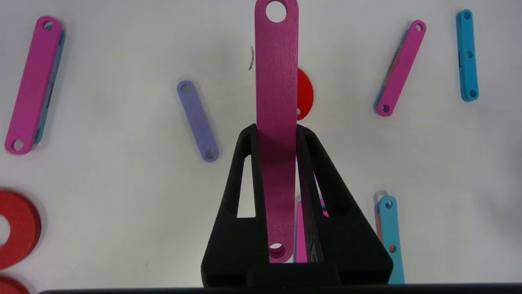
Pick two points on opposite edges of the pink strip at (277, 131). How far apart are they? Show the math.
Physical span ≈ 1.7 cm
Edge pixels: (257, 131), (295, 131)
Span in pixels = 295 − 257 = 38 px
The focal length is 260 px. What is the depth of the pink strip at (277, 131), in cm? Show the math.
Depth = focal length × physical span ÷ span in pixels = 260 × 1.7 ÷ 38 = 11.6 cm
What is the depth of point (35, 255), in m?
0.24
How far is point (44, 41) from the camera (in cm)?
24.1
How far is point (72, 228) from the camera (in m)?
0.25
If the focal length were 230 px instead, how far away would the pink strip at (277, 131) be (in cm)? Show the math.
Depth = focal length × physical span ÷ span in pixels = 230 × 1.7 ÷ 38 = 10.3 cm
